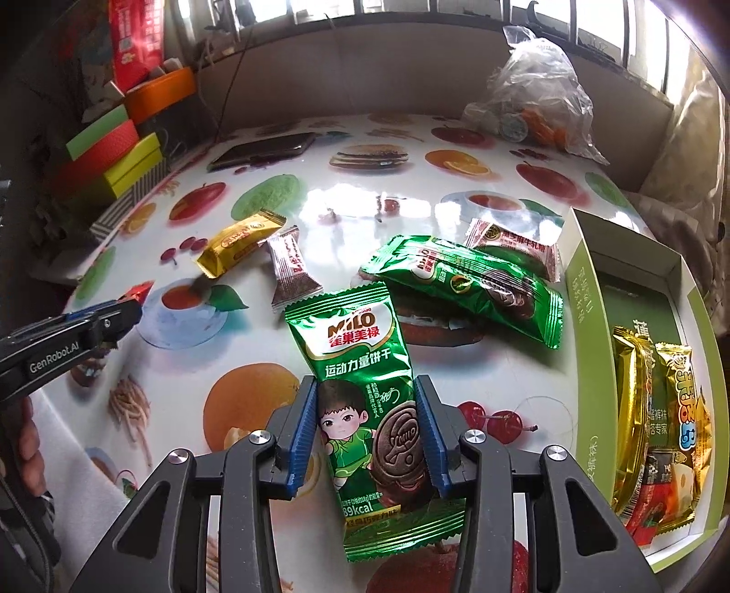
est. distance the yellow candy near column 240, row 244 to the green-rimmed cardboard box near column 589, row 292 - 9.6 inches
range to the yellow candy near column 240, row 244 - 7.9 inches
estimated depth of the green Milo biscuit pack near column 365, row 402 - 4.4 inches
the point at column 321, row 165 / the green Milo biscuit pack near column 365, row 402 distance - 11.2 inches
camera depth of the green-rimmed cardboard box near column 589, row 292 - 5.0 inches
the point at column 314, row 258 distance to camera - 7.9 inches
